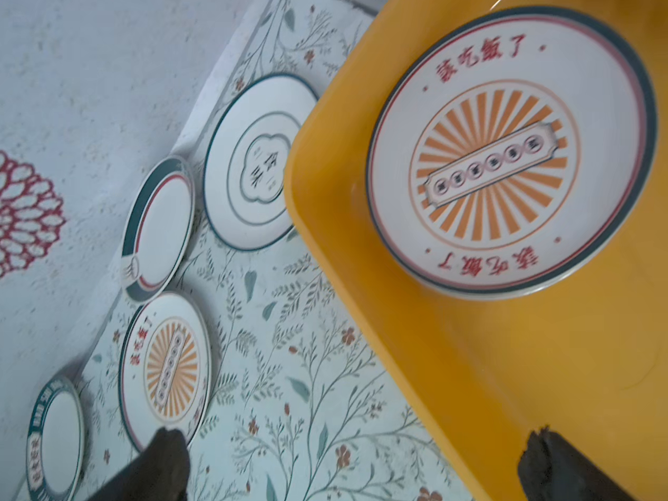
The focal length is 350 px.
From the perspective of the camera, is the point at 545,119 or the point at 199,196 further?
the point at 199,196

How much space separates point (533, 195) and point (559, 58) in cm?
7.7

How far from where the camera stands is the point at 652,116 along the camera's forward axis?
0.16m

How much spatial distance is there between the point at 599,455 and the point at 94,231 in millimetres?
602

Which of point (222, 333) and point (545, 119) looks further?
point (222, 333)

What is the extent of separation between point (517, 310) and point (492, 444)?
0.08m

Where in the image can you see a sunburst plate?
(510, 152)

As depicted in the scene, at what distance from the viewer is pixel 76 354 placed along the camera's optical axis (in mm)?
607

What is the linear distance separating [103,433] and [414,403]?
0.51 meters

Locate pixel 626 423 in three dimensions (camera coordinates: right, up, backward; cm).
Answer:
(16.4, -9.0, -18.3)

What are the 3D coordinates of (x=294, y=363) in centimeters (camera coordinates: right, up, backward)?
(-3.5, -9.9, -33.6)

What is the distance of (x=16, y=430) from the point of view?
626 mm

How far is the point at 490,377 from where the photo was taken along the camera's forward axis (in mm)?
225

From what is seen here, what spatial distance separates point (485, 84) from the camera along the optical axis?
0.23 m

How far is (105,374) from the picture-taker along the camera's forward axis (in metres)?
0.53

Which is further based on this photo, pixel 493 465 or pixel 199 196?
pixel 199 196

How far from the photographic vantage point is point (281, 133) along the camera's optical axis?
382mm

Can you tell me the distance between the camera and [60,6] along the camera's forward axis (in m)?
0.38
